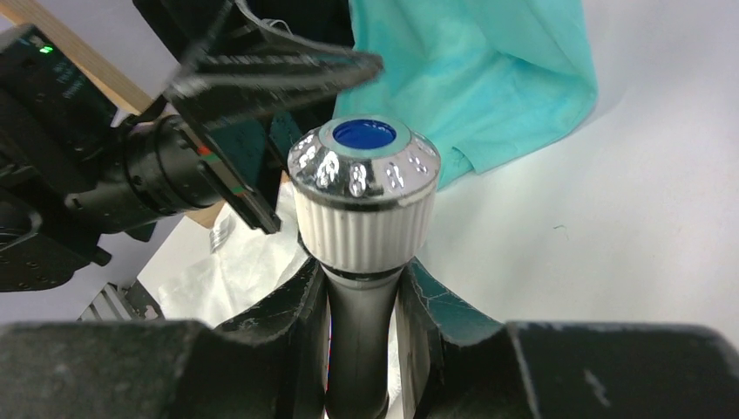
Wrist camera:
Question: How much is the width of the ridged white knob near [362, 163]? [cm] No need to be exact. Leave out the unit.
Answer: 3

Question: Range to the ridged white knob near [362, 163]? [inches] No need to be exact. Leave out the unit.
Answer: 3

